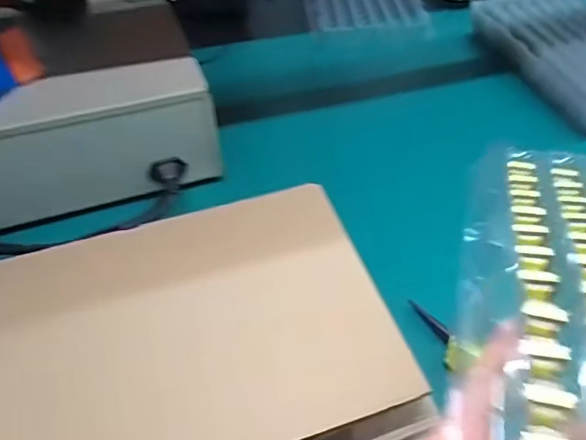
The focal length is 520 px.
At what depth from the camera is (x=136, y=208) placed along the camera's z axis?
68.8 centimetres

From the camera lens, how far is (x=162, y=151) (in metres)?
0.610

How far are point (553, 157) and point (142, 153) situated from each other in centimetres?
43.3

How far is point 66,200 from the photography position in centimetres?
61.7

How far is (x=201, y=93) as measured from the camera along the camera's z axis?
584 millimetres

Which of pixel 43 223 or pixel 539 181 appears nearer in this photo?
pixel 539 181

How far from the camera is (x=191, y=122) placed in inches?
23.60

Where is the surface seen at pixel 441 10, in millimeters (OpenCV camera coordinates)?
(270, -377, 934)

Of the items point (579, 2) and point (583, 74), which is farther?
point (579, 2)

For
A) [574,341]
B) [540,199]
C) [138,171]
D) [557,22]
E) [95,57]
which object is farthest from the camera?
[557,22]

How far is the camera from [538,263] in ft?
0.891

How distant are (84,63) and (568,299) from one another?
0.628 metres

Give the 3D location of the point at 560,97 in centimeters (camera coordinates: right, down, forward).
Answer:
(39.3, -17.9, 74.0)

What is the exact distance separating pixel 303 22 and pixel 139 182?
0.476 m

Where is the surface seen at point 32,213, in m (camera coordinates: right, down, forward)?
(-0.294, -0.006, 0.610)

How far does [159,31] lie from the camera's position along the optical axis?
729 millimetres

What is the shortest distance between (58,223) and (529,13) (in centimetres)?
78.9

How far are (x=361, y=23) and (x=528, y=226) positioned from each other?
707 millimetres

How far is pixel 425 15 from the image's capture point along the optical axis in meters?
0.928

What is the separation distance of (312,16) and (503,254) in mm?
779

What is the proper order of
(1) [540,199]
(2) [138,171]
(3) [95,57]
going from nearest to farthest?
(1) [540,199], (2) [138,171], (3) [95,57]

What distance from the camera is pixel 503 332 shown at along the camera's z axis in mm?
236

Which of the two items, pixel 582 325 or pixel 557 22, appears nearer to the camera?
pixel 582 325
